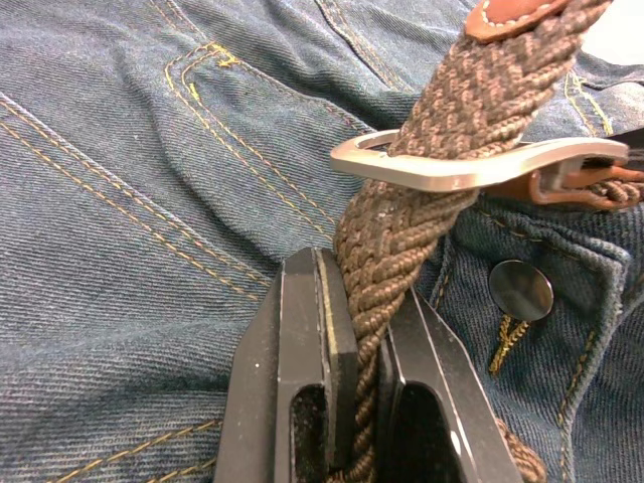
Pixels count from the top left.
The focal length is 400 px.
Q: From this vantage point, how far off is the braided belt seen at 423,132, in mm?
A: 71 millimetres.
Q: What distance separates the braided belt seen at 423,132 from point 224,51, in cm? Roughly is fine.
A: 13 centimetres.
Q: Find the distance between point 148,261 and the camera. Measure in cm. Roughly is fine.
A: 10 centimetres.
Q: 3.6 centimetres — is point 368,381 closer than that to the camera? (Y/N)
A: N.
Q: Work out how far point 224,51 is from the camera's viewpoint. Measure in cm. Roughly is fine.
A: 17 centimetres.
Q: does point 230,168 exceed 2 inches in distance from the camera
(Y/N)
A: Y.
